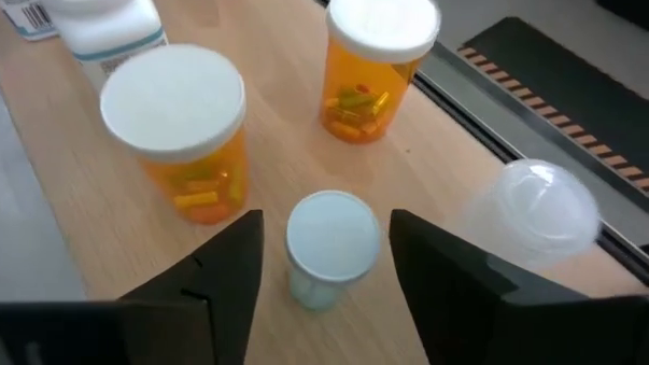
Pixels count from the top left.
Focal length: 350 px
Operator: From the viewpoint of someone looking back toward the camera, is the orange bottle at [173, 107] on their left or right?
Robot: right
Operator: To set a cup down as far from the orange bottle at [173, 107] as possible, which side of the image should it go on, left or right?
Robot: right
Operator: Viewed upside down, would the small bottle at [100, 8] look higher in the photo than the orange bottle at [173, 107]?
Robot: no
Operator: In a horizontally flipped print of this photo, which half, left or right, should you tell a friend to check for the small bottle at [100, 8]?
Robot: right
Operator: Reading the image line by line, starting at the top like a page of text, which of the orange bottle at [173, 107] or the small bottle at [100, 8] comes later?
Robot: the orange bottle
